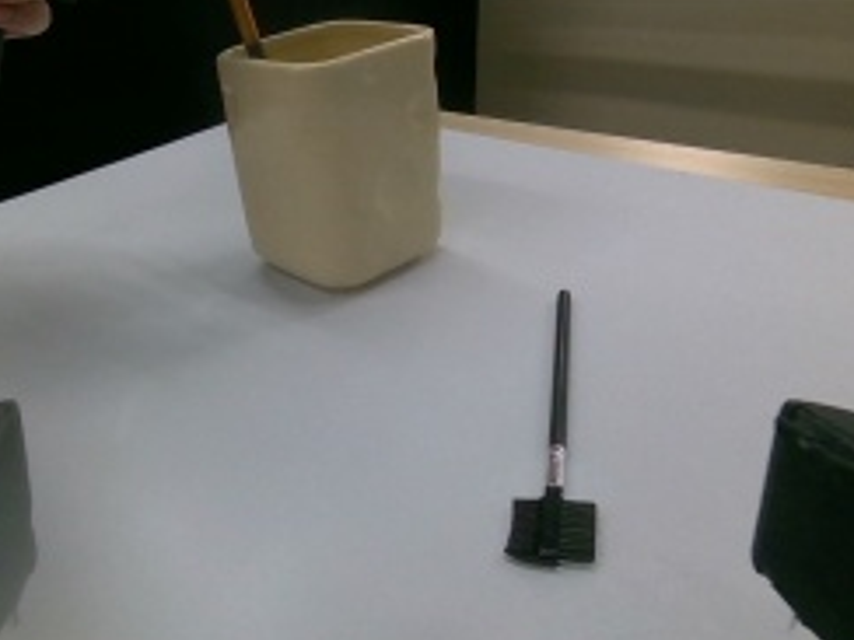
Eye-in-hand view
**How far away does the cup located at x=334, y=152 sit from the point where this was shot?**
Approximately 13.1 in.

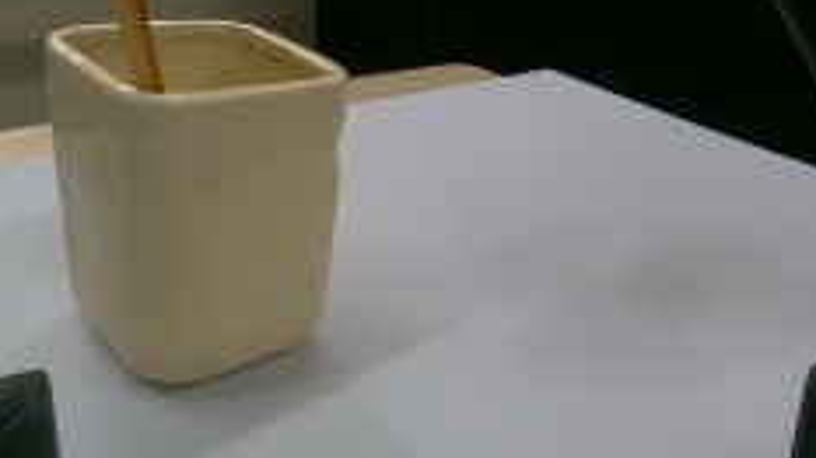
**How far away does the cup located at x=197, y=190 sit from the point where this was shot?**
Approximately 9.1 in.

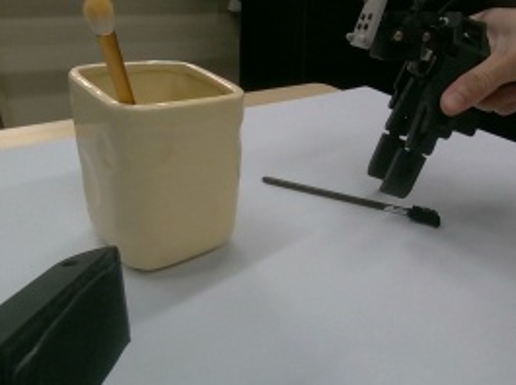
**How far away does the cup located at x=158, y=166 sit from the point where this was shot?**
Approximately 8.8 in.

